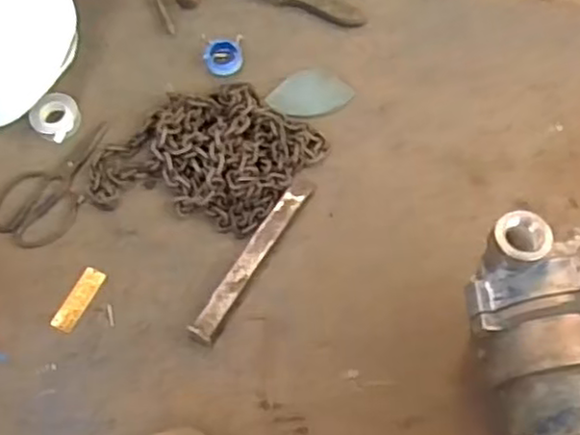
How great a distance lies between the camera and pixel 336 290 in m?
0.788

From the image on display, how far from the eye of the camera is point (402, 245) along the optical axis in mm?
811

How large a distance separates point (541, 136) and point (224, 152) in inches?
15.25

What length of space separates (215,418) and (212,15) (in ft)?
1.785

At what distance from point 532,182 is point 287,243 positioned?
0.300 metres

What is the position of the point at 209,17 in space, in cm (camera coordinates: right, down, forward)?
(-11.2, -27.7, 95.9)

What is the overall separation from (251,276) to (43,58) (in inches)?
15.39

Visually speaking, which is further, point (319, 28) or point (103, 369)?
point (319, 28)

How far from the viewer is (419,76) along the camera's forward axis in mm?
891

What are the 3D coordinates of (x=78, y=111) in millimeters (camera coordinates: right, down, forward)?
(-274, -138, 889)

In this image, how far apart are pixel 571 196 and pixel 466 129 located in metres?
0.144

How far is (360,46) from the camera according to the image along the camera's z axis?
95.2cm

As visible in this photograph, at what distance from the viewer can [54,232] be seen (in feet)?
2.693

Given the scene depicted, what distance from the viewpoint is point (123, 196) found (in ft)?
2.712

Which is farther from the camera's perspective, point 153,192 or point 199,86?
point 199,86

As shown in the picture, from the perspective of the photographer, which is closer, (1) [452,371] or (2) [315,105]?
(1) [452,371]

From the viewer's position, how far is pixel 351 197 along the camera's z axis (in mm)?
834

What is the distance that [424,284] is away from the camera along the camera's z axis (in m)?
0.796

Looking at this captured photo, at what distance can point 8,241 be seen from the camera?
2.642 feet

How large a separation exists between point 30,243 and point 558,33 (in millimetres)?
722

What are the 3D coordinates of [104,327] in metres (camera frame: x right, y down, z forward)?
(-0.208, 0.124, 0.770)

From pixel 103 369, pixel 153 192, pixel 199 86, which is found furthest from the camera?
pixel 199 86

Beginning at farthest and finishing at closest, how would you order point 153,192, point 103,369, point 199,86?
point 199,86 > point 153,192 > point 103,369
